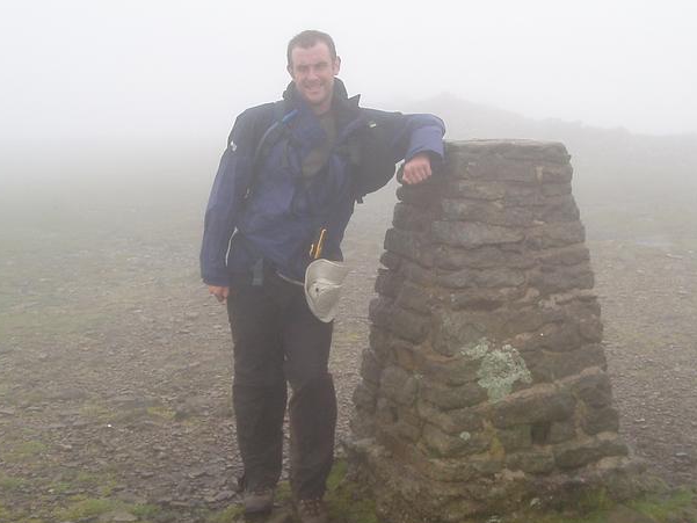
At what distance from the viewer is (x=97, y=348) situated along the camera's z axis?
1174 centimetres

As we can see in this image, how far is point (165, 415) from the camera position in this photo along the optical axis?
894 centimetres

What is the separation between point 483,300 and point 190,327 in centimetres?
772

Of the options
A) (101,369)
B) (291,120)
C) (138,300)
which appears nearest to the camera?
(291,120)

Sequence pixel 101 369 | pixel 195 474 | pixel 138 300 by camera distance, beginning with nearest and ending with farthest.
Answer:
pixel 195 474 → pixel 101 369 → pixel 138 300

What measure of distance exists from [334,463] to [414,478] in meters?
1.30

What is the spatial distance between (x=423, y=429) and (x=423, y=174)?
6.13ft

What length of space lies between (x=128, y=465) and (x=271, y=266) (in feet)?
9.71

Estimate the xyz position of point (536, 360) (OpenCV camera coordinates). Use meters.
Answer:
(1.41, 0.74, 6.01)

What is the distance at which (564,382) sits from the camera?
20.0 ft

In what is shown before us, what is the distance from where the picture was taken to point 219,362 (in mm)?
10838

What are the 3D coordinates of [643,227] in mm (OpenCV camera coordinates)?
(7262, -830, 19794)

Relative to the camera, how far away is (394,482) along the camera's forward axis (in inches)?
238

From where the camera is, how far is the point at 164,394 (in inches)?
380

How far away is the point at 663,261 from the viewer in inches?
637

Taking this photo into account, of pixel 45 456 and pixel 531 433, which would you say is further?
pixel 45 456

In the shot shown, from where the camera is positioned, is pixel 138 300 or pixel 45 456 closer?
pixel 45 456

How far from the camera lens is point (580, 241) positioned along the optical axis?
6.29 meters

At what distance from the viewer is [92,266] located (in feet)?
59.3

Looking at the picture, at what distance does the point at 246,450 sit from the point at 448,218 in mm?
2390

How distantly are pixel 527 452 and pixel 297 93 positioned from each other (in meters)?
3.08

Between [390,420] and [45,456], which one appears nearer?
[390,420]

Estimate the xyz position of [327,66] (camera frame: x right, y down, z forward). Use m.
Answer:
(-0.14, -1.33, 5.72)
